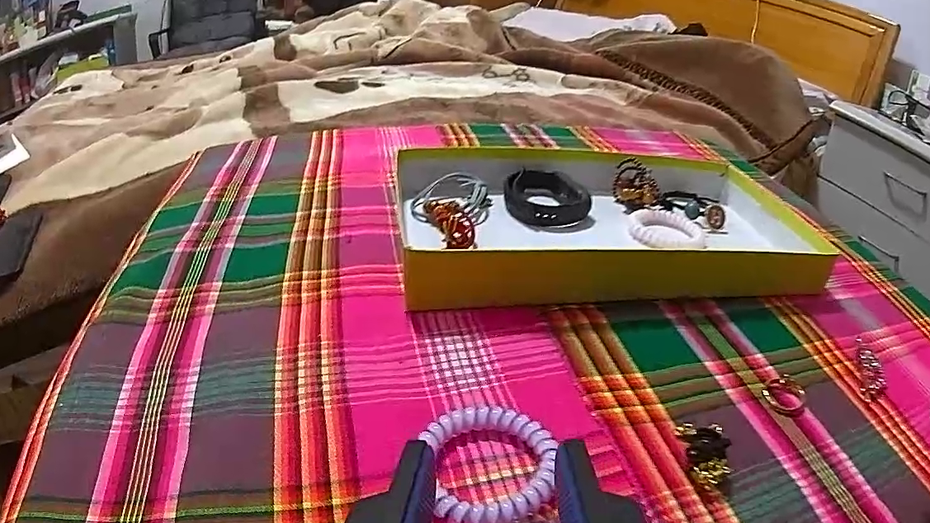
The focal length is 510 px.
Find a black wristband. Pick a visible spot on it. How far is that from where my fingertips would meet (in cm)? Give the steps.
Where the fingertips would meet: pixel (498, 454), depth: about 13.1 cm
Black wristband: pixel (571, 205), depth: about 32.3 cm
Ahead = object depth - fingertip depth = 32.3 - 13.1 = 19.2 cm
Right of the fingertips: about 4.7 cm
Down from the fingertips: about -11.1 cm
Total distance = sqrt(ahead^2 + right^2 + down^2) = sqrt(19.2^2 + 4.7^2 + (-11.1)^2) = 22.7 cm
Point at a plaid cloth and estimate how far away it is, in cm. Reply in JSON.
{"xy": [250, 377], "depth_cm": 19.9}
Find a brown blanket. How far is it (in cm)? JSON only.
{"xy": [108, 142], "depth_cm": 54.4}
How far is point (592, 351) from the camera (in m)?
0.235
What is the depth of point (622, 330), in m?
0.250
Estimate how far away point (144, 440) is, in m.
0.163
